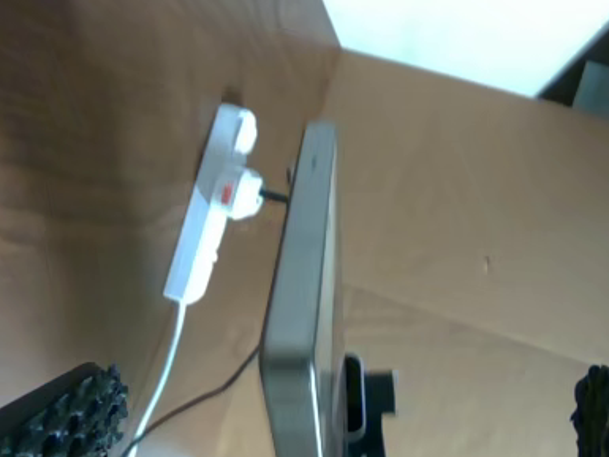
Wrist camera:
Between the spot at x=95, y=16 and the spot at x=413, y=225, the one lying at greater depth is the spot at x=413, y=225.
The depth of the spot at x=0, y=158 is 28 centimetres.
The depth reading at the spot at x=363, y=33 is 83 centimetres.
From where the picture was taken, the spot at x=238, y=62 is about 53 centimetres away.
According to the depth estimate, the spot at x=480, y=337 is 85 centimetres from the camera.
